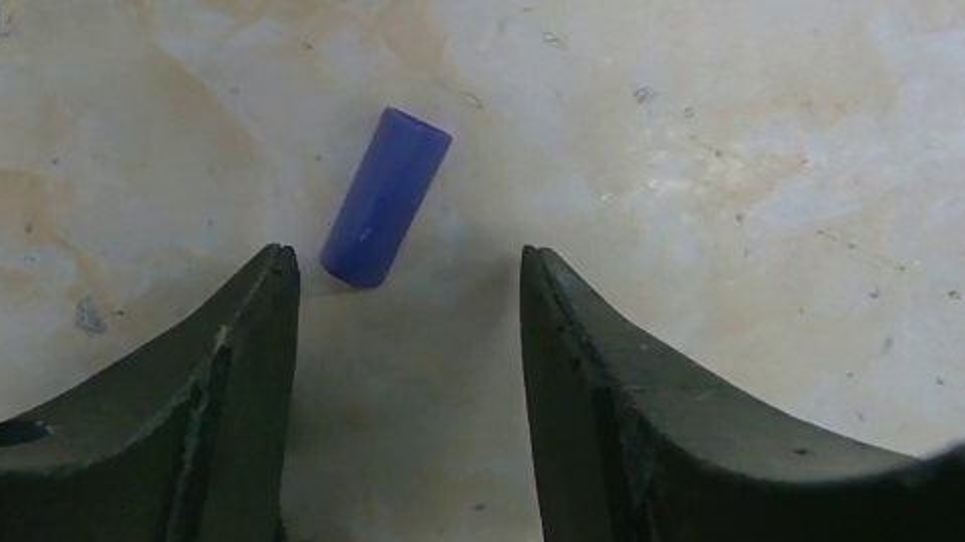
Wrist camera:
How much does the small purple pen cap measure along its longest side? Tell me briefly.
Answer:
Probably 3.2 cm.
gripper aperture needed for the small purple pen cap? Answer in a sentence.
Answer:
It measures about 1.2 cm.
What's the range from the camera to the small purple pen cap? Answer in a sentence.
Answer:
The small purple pen cap sits about 15.2 cm away.
